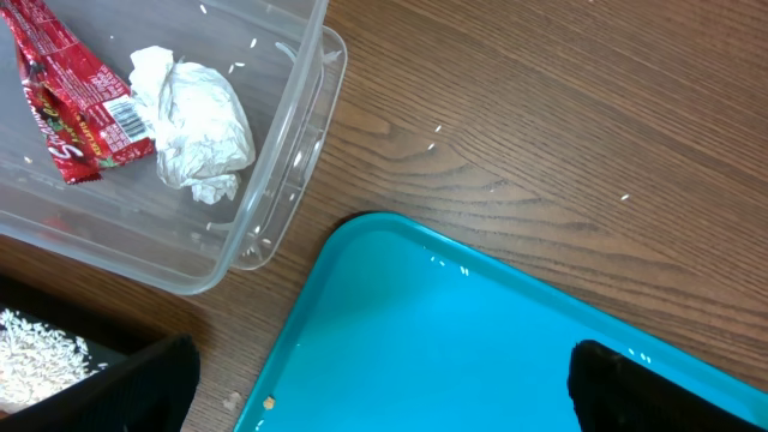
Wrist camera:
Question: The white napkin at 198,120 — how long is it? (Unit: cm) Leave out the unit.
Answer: 10.3

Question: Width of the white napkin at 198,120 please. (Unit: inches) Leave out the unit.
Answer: 2.3

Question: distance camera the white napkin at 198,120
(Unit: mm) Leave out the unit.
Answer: 252

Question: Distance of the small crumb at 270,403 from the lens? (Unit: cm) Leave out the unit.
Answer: 30.3

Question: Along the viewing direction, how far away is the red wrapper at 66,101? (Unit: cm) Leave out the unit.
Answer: 23.3

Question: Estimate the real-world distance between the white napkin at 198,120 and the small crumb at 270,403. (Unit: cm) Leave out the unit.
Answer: 21.7

